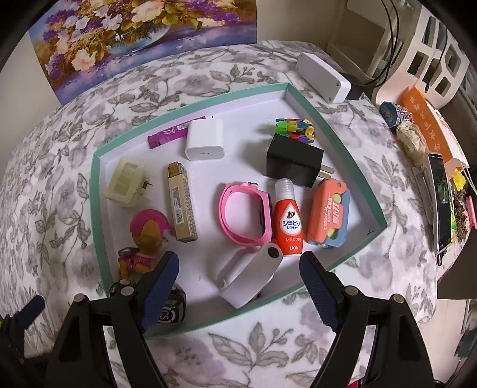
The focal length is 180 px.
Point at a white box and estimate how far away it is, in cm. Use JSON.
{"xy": [323, 76], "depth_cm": 21.8}
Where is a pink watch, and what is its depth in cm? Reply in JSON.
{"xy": [244, 215], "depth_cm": 18.1}
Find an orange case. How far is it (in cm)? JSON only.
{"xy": [328, 215], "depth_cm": 15.8}
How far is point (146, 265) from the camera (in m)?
0.142
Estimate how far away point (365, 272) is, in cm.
16.0
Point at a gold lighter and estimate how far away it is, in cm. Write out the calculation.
Pixel: (180, 203)
Edges: (170, 203), (190, 200)
Apparent span = sqrt((190 - 170)^2 + (203 - 200)^2) = 20 px
Actual span: about 1.9 cm
Depth = focal length * actual span / apparent span = 180 * 1.9 / 20 = 17.1 cm
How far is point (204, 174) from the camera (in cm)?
19.7
